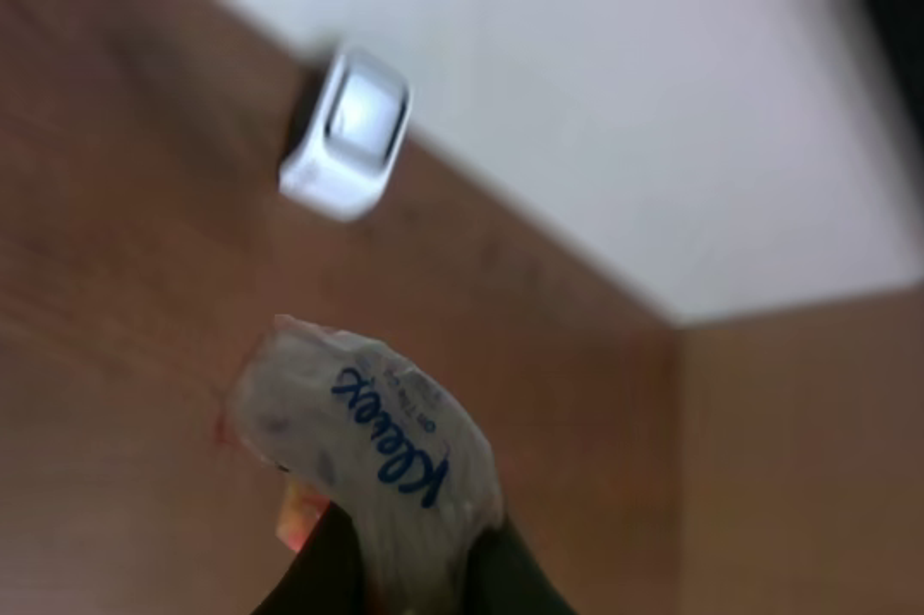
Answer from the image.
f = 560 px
[INFO] approx. length of the white barcode scanner at (339, 164): 14.7 centimeters
[INFO] the white barcode scanner at (339, 164) width: 9.1 centimeters
[INFO] depth at the white barcode scanner at (339, 164): 49.1 centimeters
